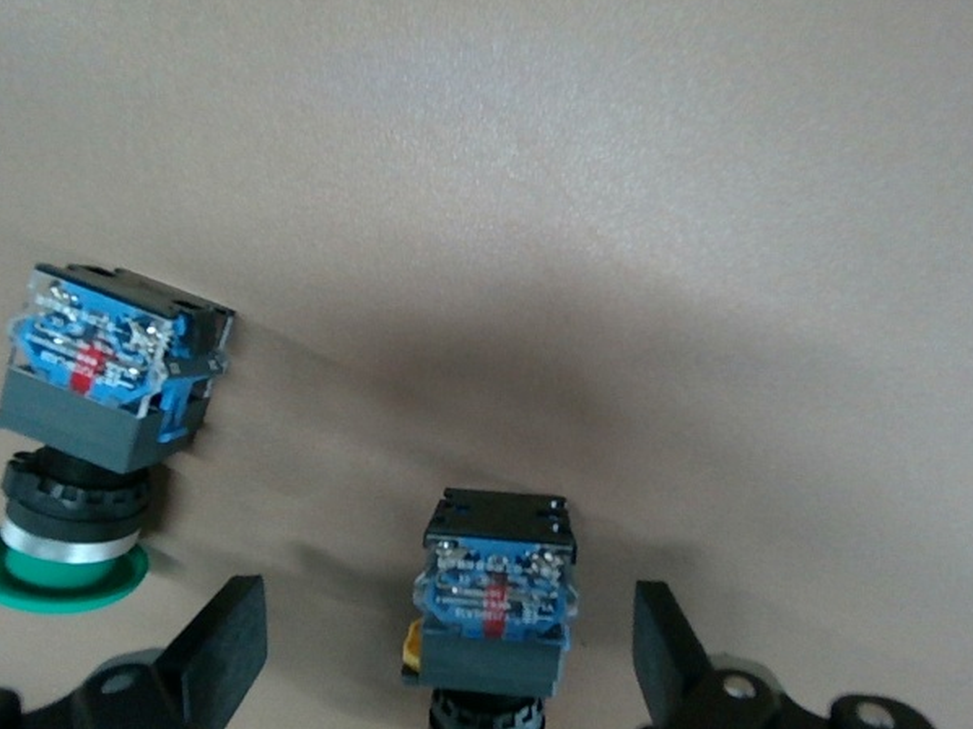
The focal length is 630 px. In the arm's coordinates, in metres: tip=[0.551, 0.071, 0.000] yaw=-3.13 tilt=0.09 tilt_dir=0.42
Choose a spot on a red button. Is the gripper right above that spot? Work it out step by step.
Red button: pixel (493, 617)
Where the gripper would land: (455, 596)
Error right in the picture ≈ 0.012 m
Error up in the picture ≈ 0.006 m, after correcting for the viewing angle (in raw pixels, the point is below the landing spot)
Picture right, in the arm's axes = (cos(yaw), sin(yaw)) = (cos(-3.13), sin(-3.13)) = (-1.000, -0.012)
Picture up, in the arm's axes = (-sin(yaw), cos(yaw)) = (0.012, -1.000)
Move = error right * picture right + error up * picture up = 0.012 * (-1.000, -0.012) + 0.006 * (0.012, -1.000) = (-0.012, -0.006) m
Goal = tip + move = (0.551, 0.071) + (-0.012, -0.006) = (0.539, 0.065) m
Distance to move = sqrt((-0.012)^2 + (-0.006)^2) = 0.013 m
Lined up (within 0.02 m)? 0.013 < 0.02, so yes
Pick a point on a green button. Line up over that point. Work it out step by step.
Green button: pixel (93, 422)
Where the gripper would land: (455, 596)
Error right in the picture ≈ -0.076 m
Error up in the picture ≈ 0.052 m
Picture right, in the arm's axes = (cos(yaw), sin(yaw)) = (cos(-3.13), sin(-3.13)) = (-1.000, -0.012)
Picture up, in the arm's axes = (-sin(yaw), cos(yaw)) = (0.012, -1.000)
Move = error right * picture right + error up * picture up = -0.076 * (-1.000, -0.012) + 0.052 * (0.012, -1.000) = (0.077, -0.051) m
Goal = tip + move = (0.551, 0.071) + (0.077, -0.051) = (0.628, 0.020) m
Distance to move = sqrt(0.077^2 + (-0.051)^2) = 0.092 m
Already lined up (within 0.02 m)? 0.092 >= 0.02, so no
